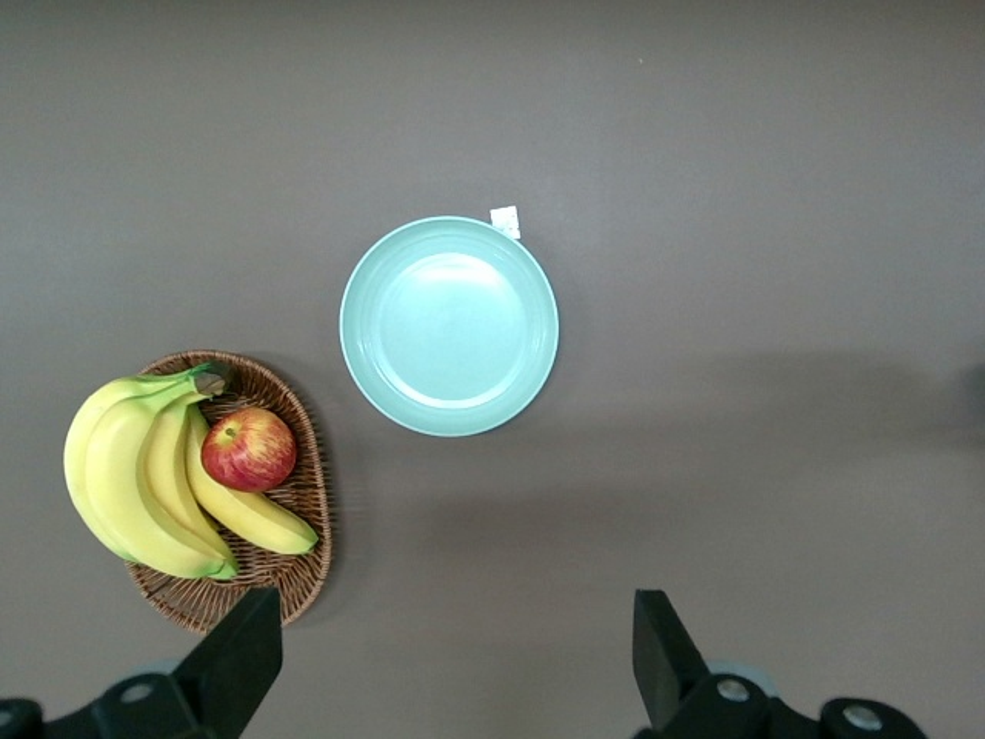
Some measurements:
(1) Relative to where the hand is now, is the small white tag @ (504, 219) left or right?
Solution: right
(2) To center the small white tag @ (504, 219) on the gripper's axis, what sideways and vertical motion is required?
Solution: 2 centimetres to the right, then 17 centimetres up
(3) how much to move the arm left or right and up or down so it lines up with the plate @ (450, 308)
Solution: 3 centimetres to the left, then 9 centimetres up
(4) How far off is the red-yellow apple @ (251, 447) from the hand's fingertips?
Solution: 40 centimetres
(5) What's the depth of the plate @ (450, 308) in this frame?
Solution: 55 centimetres
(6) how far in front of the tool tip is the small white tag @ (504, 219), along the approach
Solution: 40 centimetres
